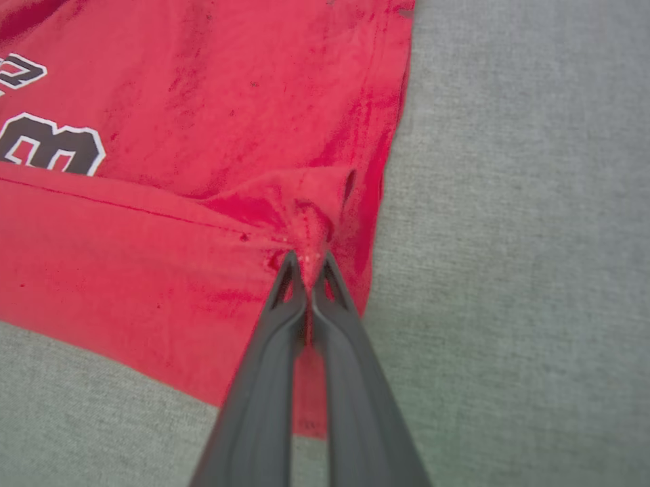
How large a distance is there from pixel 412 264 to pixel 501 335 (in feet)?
0.136

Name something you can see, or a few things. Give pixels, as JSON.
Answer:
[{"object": "small pucker", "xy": [311, 217]}]

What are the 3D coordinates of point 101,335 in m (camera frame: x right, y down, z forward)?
(-0.101, 0.042, 0.141)

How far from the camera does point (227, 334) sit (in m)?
0.133

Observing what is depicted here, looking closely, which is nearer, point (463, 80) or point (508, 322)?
point (508, 322)

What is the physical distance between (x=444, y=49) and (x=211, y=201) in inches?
5.45

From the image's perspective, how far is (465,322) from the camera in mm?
129

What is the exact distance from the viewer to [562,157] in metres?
0.145

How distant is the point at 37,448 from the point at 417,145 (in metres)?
0.217

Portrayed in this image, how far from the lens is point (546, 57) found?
163 mm

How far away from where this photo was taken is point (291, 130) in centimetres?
15.5

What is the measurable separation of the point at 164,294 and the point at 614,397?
17.9 cm

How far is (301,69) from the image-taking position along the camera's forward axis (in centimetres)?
16.6

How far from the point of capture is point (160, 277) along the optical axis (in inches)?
5.60

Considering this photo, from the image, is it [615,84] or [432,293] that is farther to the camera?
[615,84]

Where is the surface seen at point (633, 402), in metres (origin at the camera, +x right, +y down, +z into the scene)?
(0.110, 0.057, 0.119)

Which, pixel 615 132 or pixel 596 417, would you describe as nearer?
pixel 596 417

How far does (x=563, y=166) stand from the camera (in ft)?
0.472
